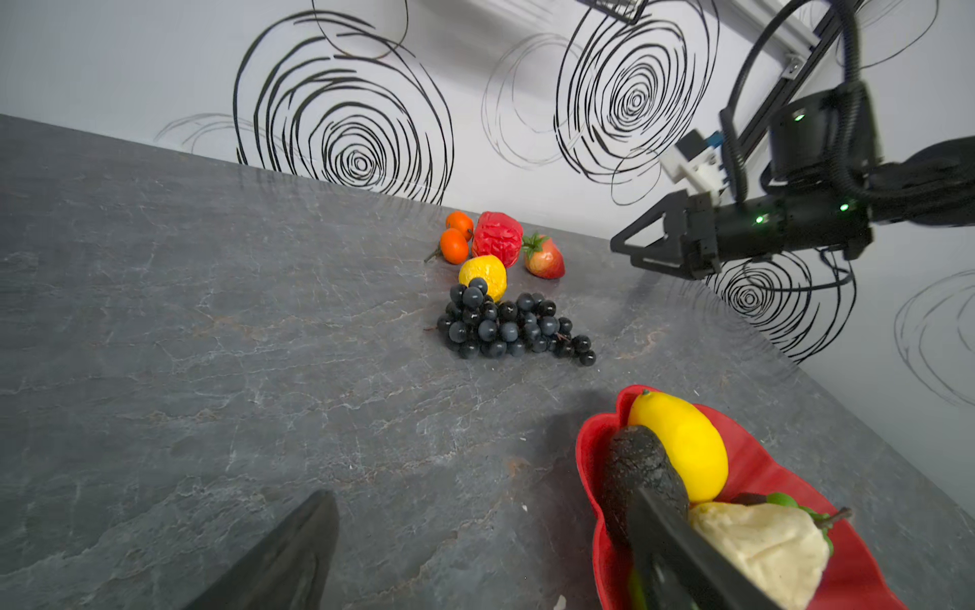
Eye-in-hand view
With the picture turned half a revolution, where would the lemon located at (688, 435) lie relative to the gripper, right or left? Left.
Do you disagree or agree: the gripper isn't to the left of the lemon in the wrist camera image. Disagree.
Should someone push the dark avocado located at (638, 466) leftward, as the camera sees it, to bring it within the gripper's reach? Yes.
